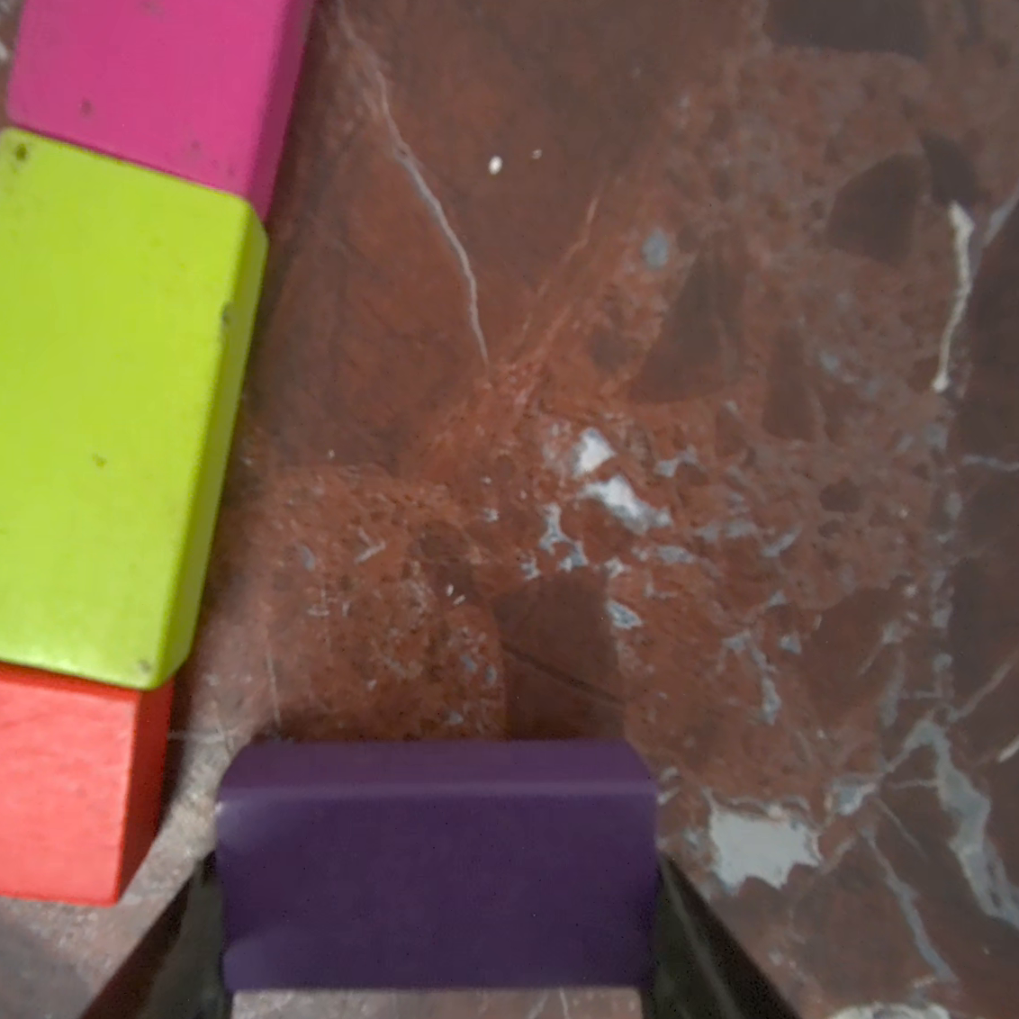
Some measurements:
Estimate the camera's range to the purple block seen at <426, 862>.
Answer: about 8.3 centimetres
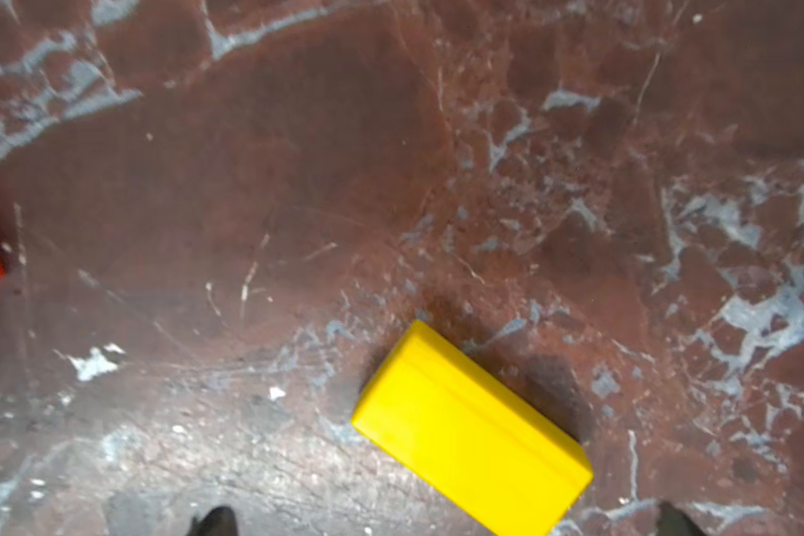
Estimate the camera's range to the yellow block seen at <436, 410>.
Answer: about 14.0 centimetres
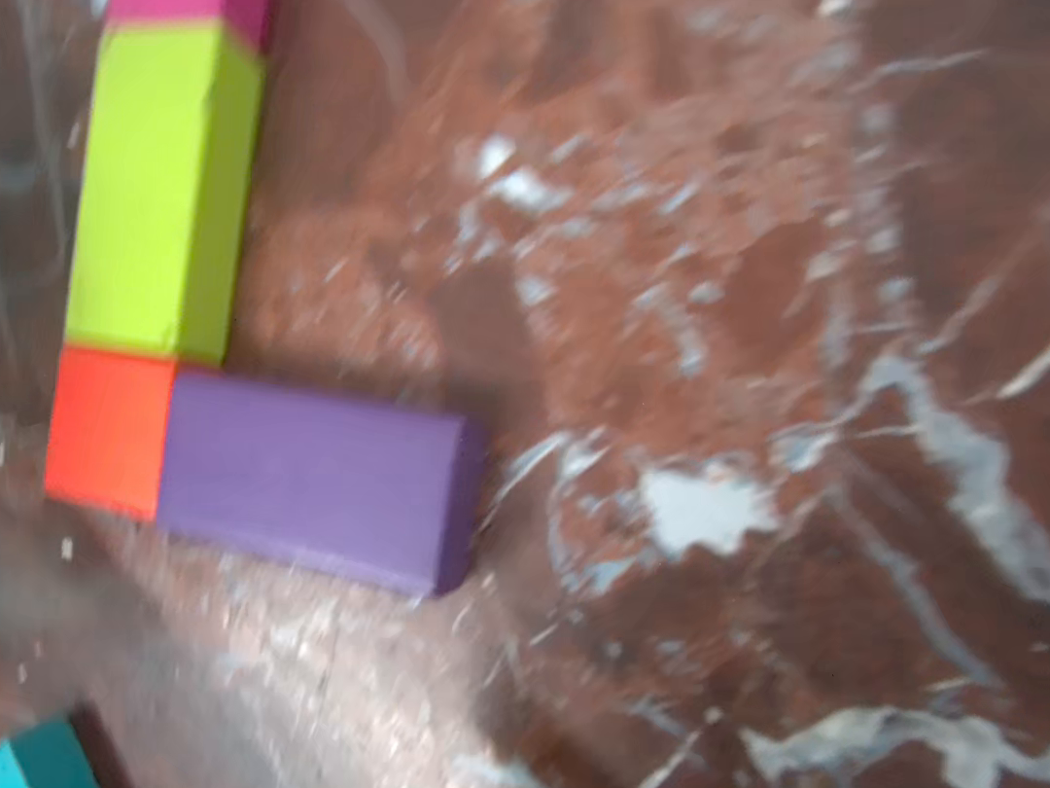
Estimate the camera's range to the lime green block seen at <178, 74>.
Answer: about 12.8 centimetres
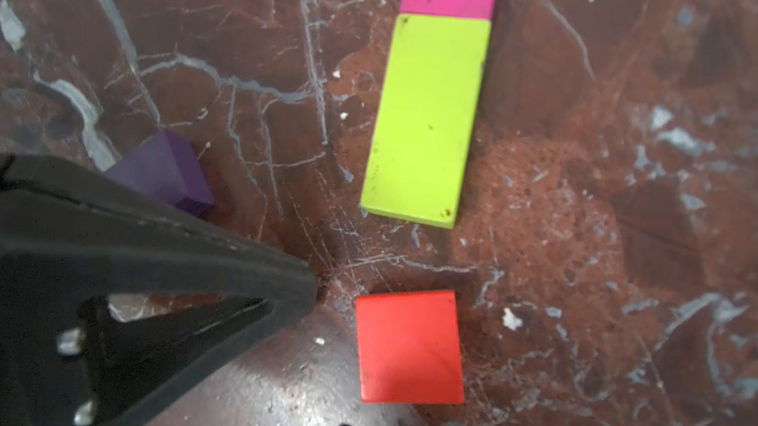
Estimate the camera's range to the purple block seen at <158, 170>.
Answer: about 13.4 centimetres
